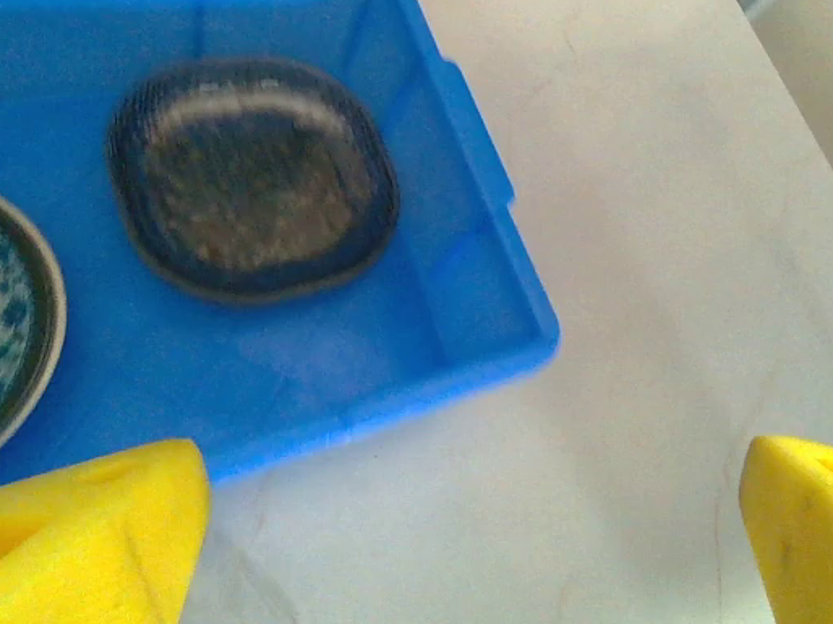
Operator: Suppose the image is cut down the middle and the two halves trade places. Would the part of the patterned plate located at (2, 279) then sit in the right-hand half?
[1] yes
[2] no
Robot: [1] yes
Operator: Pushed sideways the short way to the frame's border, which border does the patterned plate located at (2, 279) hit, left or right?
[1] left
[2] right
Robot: [1] left
